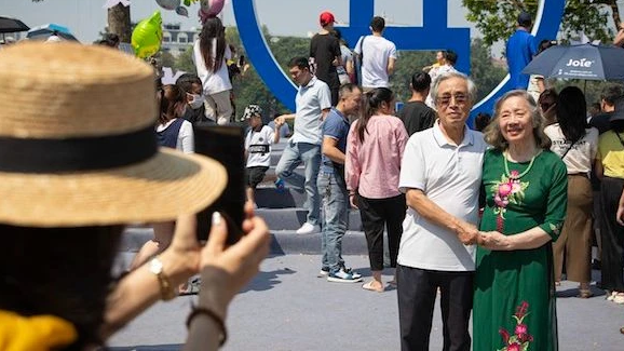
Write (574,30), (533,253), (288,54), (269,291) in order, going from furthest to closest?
(574,30) → (288,54) → (269,291) → (533,253)

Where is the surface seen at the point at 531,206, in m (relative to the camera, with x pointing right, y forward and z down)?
(1.18, 4.92, 0.17)

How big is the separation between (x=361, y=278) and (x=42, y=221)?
23.8ft

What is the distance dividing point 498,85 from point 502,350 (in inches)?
335

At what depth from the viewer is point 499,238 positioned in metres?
4.86

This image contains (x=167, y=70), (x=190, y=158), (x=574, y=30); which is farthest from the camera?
(x=574, y=30)

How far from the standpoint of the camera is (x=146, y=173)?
1.50 metres

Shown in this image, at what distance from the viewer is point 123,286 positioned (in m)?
1.93

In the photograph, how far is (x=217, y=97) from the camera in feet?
34.3

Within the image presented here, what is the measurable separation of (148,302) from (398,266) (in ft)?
11.2

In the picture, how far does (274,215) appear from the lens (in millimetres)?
10319

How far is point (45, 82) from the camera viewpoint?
54.3 inches

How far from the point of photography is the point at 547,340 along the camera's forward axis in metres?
4.95

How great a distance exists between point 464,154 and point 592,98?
2312 cm

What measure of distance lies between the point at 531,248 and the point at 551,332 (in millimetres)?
484

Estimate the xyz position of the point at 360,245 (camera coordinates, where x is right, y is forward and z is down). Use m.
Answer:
(0.50, 9.56, 0.73)

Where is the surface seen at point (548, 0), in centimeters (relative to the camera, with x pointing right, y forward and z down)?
(331, 1286, -244)

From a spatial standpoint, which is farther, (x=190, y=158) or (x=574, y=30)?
(x=574, y=30)

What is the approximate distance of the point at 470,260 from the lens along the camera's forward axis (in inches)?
198

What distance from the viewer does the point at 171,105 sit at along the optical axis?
778 cm

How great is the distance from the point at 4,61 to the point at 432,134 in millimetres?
3923

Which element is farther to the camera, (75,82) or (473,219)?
(473,219)

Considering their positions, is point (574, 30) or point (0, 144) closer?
point (0, 144)
